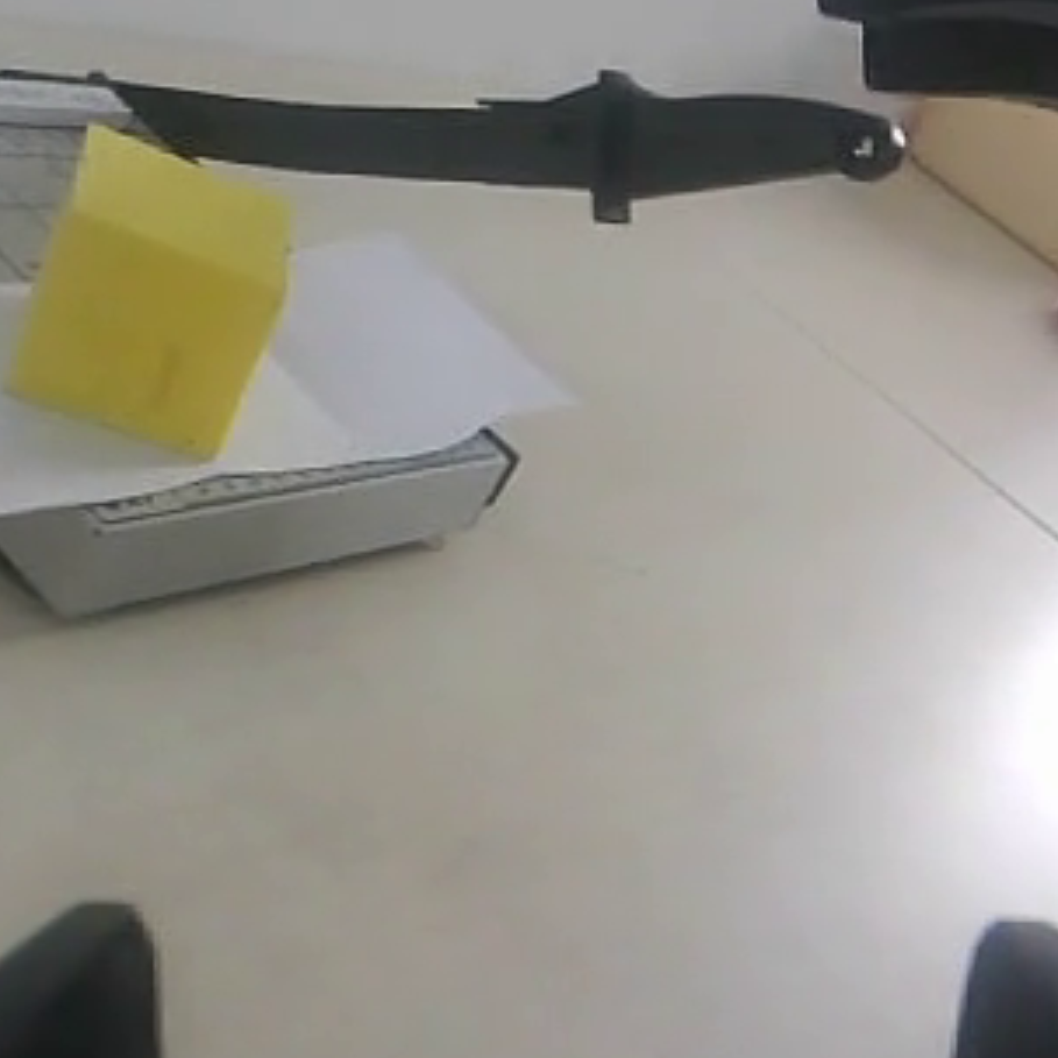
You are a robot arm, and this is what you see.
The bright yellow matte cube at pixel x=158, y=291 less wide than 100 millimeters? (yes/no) yes
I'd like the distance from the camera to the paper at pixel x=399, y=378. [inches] 22.5 inches
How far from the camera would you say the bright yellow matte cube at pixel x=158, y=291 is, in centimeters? 45.5 centimeters
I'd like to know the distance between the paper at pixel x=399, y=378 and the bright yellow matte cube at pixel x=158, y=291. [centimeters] 12.9 centimeters
